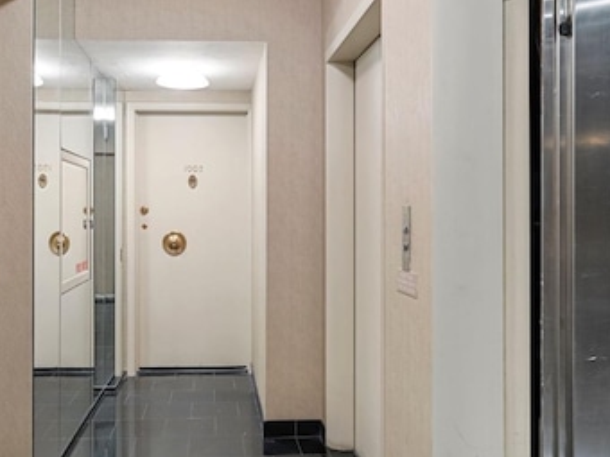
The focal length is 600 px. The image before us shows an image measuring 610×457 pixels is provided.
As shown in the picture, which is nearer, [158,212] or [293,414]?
[293,414]

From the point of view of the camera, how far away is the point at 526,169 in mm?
1507

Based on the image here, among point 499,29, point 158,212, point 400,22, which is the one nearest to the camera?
point 499,29

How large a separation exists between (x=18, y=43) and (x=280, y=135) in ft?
4.61

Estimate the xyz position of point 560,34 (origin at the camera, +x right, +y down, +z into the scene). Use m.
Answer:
(0.59, -0.45, 1.46)

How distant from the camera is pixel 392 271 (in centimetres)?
201

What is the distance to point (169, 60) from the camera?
11.7ft

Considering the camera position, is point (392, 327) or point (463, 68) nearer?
point (463, 68)

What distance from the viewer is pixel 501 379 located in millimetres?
1524

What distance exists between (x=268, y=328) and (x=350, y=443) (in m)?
0.74

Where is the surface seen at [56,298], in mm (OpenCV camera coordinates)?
(-1178, 331, 2740)

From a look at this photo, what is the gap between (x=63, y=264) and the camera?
2.91 m

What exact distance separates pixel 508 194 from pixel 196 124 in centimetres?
350

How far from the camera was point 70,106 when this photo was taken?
9.49 feet

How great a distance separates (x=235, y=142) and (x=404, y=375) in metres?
3.16

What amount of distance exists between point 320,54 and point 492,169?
6.50 ft

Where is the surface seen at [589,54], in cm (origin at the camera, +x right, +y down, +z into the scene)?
(64, -40, 144)

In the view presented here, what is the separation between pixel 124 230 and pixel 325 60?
2.18 metres

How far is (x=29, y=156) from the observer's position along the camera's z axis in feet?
7.74

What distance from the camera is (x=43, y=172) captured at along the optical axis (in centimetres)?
253

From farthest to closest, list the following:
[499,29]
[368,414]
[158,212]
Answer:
1. [158,212]
2. [368,414]
3. [499,29]

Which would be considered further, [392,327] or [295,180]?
[295,180]

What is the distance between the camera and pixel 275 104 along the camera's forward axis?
10.7ft
